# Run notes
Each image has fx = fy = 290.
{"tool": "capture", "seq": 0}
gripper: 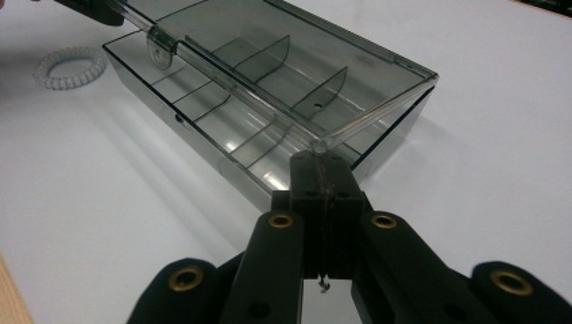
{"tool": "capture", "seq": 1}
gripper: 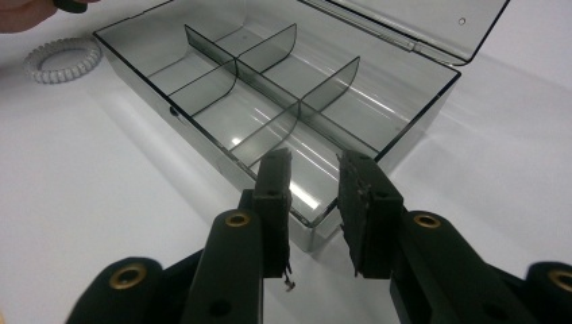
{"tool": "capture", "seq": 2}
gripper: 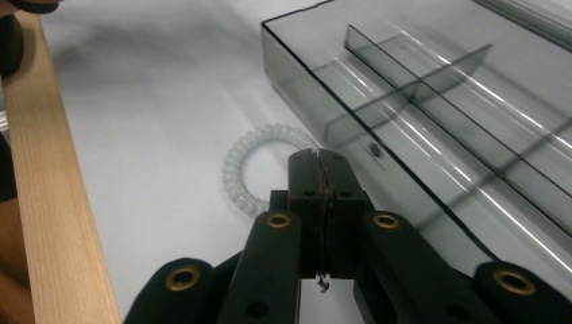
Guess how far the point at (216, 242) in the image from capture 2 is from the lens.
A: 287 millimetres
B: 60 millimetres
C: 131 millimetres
C: 131 millimetres
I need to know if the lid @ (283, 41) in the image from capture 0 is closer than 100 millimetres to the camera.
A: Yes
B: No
B: No
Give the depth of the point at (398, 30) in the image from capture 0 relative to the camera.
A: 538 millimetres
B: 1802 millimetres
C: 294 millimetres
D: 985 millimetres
C: 294 millimetres
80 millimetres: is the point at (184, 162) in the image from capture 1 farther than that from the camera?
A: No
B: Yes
B: Yes
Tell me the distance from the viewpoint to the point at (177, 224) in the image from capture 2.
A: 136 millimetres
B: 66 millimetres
A: 136 millimetres
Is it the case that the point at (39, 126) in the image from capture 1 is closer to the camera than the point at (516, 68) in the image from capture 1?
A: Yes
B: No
A: Yes
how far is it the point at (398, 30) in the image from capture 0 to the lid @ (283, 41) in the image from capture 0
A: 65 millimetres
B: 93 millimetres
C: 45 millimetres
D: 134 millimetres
D: 134 millimetres
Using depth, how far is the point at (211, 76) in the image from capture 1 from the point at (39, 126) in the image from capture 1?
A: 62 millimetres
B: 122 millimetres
B: 122 millimetres
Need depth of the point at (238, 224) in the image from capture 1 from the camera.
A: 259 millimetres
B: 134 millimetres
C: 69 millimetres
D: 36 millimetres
C: 69 millimetres
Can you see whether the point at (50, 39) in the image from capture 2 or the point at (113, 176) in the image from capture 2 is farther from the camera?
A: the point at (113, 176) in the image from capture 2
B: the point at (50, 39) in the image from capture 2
B: the point at (50, 39) in the image from capture 2
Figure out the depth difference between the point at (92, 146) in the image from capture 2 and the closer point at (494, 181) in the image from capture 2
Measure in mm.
22 millimetres.
